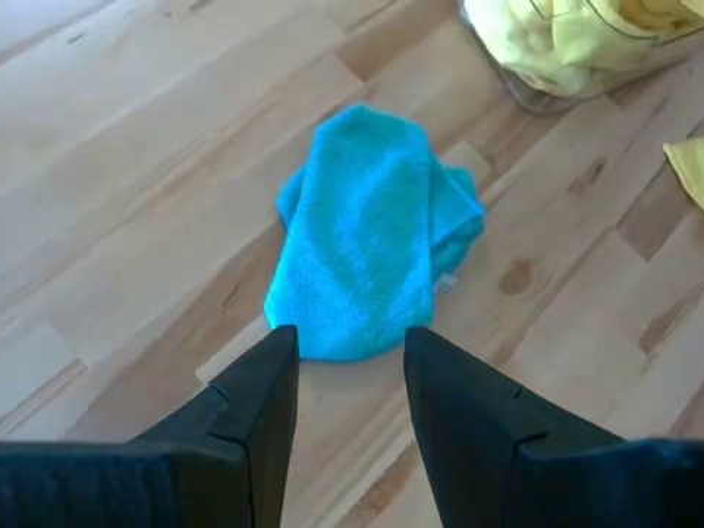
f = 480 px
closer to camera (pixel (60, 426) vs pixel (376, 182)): pixel (60, 426)
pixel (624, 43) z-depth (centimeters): 35.2
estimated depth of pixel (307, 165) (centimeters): 33.9
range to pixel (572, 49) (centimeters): 36.9
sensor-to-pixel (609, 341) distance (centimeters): 37.9
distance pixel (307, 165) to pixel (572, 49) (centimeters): 21.9
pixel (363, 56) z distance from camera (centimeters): 40.2
